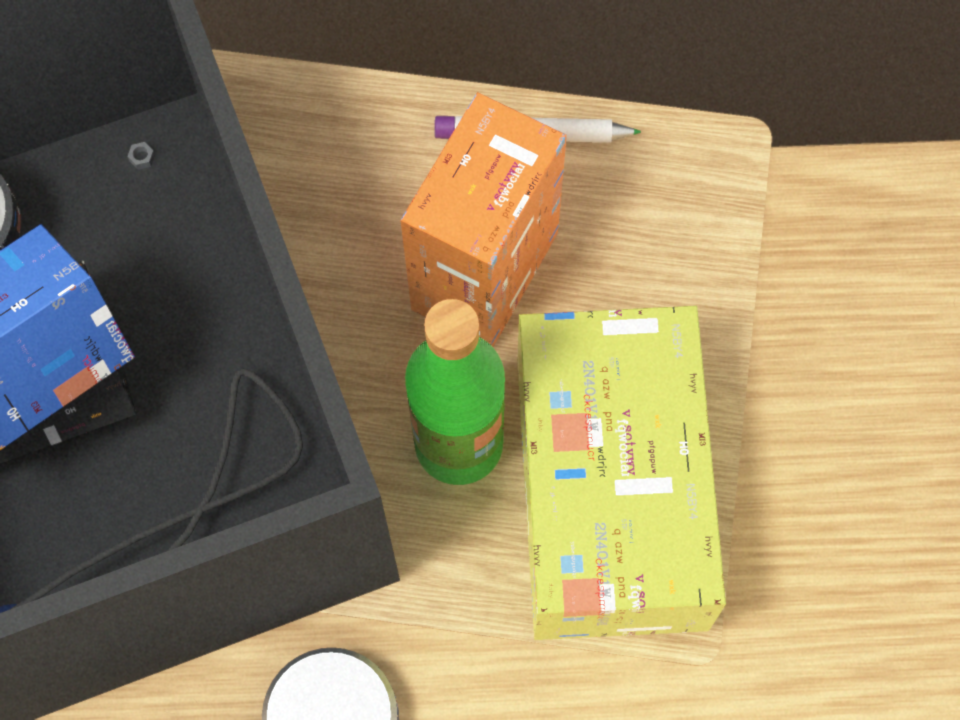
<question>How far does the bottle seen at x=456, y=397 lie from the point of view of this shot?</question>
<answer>~1.045 metres</answer>
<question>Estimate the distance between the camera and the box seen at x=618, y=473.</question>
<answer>~1.104 metres</answer>
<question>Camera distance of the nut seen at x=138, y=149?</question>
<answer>~1.270 metres</answer>
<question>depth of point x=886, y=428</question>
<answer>~1.210 metres</answer>
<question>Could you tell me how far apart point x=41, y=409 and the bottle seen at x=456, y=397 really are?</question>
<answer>~0.254 metres</answer>
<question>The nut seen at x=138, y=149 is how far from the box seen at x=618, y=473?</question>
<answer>~0.429 metres</answer>
